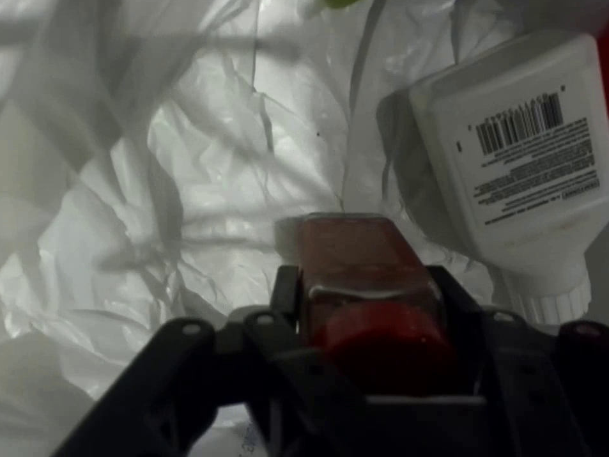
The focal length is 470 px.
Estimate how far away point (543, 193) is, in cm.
17.1
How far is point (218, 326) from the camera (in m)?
0.23
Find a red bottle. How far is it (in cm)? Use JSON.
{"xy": [353, 242], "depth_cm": 17.5}
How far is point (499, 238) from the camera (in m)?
0.18
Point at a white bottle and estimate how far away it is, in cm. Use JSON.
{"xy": [523, 144], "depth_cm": 16.3}
